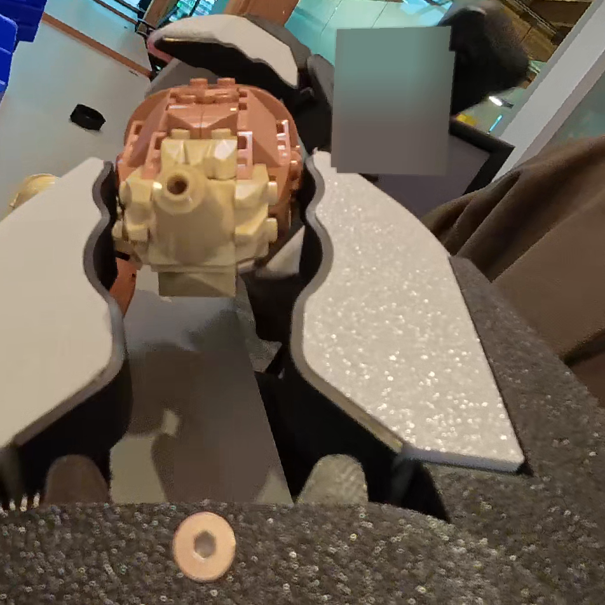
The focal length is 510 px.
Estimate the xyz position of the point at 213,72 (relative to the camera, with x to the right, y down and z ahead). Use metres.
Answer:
(-0.037, -0.095, 0.193)

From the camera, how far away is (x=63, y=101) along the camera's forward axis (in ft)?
2.771

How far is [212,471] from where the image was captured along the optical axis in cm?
27.9

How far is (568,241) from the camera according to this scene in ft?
1.133

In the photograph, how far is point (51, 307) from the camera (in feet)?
0.254

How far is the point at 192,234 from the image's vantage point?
0.106 meters

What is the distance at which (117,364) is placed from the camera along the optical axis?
0.237 ft

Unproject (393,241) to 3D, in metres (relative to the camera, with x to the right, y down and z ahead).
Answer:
(0.016, -0.013, 0.100)

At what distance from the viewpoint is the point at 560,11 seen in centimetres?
386.5

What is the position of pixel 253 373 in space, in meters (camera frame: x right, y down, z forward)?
(-0.040, 0.047, 0.385)

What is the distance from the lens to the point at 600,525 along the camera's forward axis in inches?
2.67

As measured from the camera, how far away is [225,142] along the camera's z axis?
10.5 centimetres
